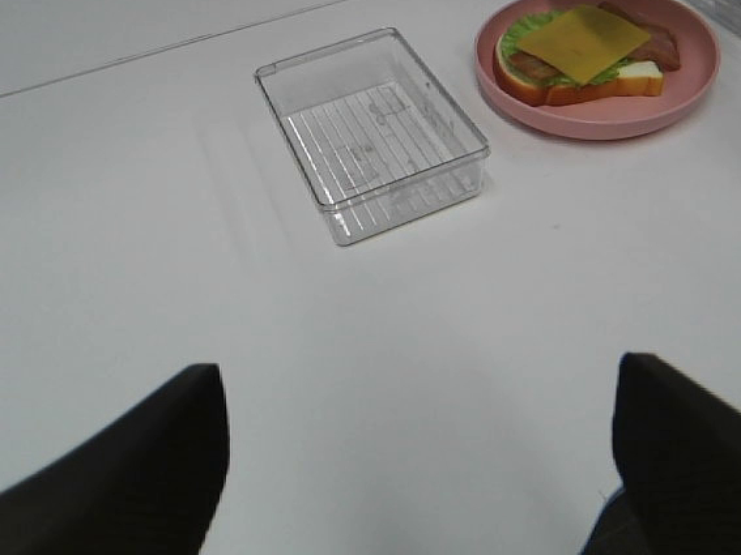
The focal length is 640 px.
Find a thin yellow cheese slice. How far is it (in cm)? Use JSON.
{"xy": [584, 39], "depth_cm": 57.0}
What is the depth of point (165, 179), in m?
0.54
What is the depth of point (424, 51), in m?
0.64
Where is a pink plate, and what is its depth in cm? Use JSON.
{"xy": [614, 118], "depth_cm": 54.1}
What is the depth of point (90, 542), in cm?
7.3
